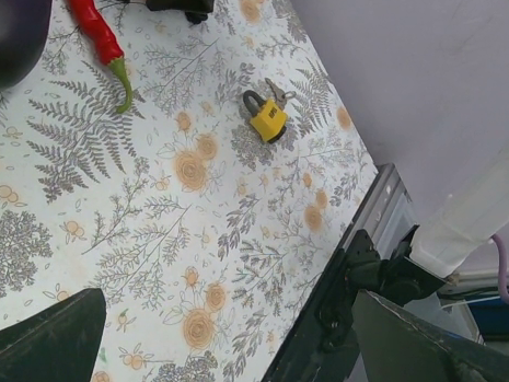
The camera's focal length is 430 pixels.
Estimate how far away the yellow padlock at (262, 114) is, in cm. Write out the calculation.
Real span ≈ 7.1 cm
Endpoints: (243, 93), (281, 135)
Apparent span = √((281 − 243)² + (135 − 93)²) = 57 px
Depth = focal length × real span ÷ apparent span = 430 × 7.1 ÷ 57 = 53.6 cm
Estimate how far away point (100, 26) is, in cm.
39.8
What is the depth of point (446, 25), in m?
0.62
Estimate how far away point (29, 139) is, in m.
0.36
